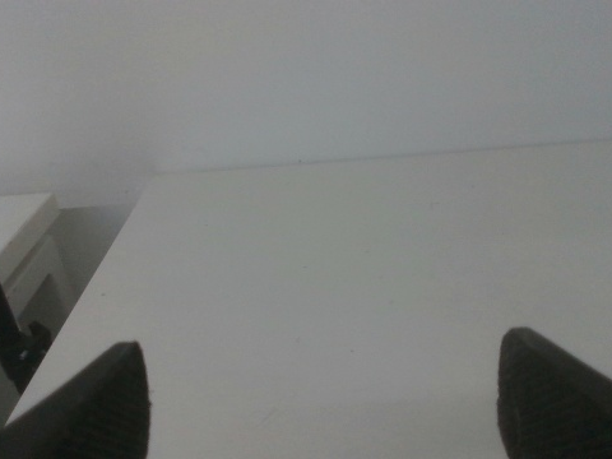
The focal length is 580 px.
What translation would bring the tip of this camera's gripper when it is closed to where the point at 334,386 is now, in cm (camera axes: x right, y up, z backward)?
(1.1, -6.3, -21.9)

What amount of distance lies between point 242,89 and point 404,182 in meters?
0.189

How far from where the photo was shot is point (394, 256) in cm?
45.3

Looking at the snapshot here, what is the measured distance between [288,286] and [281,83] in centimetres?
24.3

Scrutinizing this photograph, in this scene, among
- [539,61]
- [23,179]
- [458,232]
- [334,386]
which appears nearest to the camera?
[334,386]

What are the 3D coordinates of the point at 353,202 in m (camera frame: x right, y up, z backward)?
(0.045, 0.026, -0.544)

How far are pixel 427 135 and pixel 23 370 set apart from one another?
0.431 m

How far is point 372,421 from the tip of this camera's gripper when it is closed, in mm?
209

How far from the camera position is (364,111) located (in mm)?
594

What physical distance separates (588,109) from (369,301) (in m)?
0.347

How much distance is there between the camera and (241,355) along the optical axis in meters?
0.370

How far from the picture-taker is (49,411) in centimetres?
8.8

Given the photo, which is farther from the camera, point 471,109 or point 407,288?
point 471,109

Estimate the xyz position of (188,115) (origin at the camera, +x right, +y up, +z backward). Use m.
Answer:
(-0.123, 0.119, -0.604)

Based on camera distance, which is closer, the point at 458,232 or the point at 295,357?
the point at 295,357

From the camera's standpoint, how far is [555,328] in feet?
1.185

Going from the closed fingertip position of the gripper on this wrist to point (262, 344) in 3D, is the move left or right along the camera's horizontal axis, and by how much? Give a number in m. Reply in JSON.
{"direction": "left", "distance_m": 0.035}

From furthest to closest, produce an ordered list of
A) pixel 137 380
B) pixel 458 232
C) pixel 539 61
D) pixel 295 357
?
1. pixel 539 61
2. pixel 458 232
3. pixel 295 357
4. pixel 137 380

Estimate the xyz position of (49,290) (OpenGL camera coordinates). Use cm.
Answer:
(-26.8, -6.3, -61.1)

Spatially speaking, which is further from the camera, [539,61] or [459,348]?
[539,61]

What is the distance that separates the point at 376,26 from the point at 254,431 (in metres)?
0.399

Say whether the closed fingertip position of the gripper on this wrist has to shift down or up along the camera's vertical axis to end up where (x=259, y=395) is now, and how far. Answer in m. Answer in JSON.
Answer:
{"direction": "down", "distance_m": 0.068}

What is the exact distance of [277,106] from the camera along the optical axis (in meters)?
0.595

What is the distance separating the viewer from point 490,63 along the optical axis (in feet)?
1.857

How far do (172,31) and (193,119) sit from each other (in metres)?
0.089

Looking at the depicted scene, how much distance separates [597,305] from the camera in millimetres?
376

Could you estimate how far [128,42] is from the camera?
1.872ft
